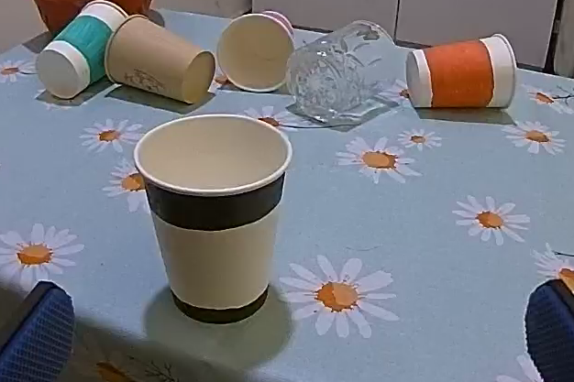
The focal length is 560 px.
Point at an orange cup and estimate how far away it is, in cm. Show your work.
Pixel: (463, 73)
Edge pixels: (460, 41), (462, 110)
Size in the image = √((462 − 460)² + (110 − 41)²) = 69 px
Actual size ≈ 6.4 cm
Depth = focal length × actual size / size in the image = 560 × 6.4 / 69 = 51.9 cm
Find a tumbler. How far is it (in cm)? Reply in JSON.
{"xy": [336, 73], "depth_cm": 47.5}
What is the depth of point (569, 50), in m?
1.511
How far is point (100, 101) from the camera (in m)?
0.511
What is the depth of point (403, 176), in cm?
41.8
